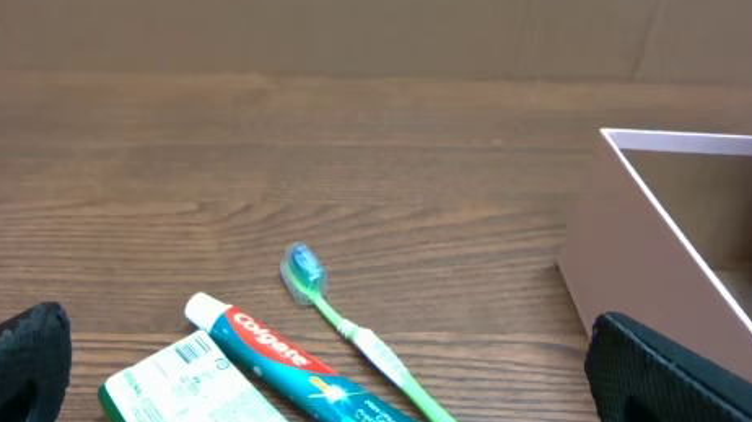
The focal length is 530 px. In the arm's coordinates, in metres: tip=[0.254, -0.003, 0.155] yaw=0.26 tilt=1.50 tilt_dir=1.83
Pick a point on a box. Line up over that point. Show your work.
Box: pixel (692, 212)
Where the gripper would land: below the picture
Gap right in the picture ≈ 0.231 m
Gap up in the picture ≈ 0.199 m
Picture right, in the arm's axes = (cos(yaw), sin(yaw)) = (cos(0.26), sin(0.26)) = (0.966, 0.257)
Picture up, in the arm's axes = (-sin(yaw), cos(yaw)) = (-0.257, 0.966)
Move = gap right × picture right + gap up × picture up = 0.231 × (0.966, 0.257) + 0.199 × (-0.257, 0.966) = (0.172, 0.252) m
New position = tip + move = (0.254, -0.003) + (0.172, 0.252) = (0.426, 0.249) m
Distance to move = √(0.172² + 0.252²) = 0.305 m
Lined up already (within 0.02 m)? 0.305 ≥ 0.02, so no
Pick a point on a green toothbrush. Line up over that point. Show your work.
Green toothbrush: pixel (305, 277)
Where the gripper would land: below the picture
Gap right in the picture ≈ -0.011 m
Gap up in the picture ≈ 0.170 m
Picture right, in the arm's axes = (cos(yaw), sin(yaw)) = (cos(0.26), sin(0.26)) = (0.966, 0.257)
Picture up, in the arm's axes = (-sin(yaw), cos(yaw)) = (-0.257, 0.966)
Move = gap right × picture right + gap up × picture up = -0.011 × (0.966, 0.257) + 0.170 × (-0.257, 0.966) = (-0.054, 0.161) m
New position = tip + move = (0.254, -0.003) + (-0.054, 0.161) = (0.200, 0.158) m
Distance to move = √((-0.054)² + 0.161²) = 0.170 m
Lined up already (within 0.02 m)? 0.170 ≥ 0.02, so no
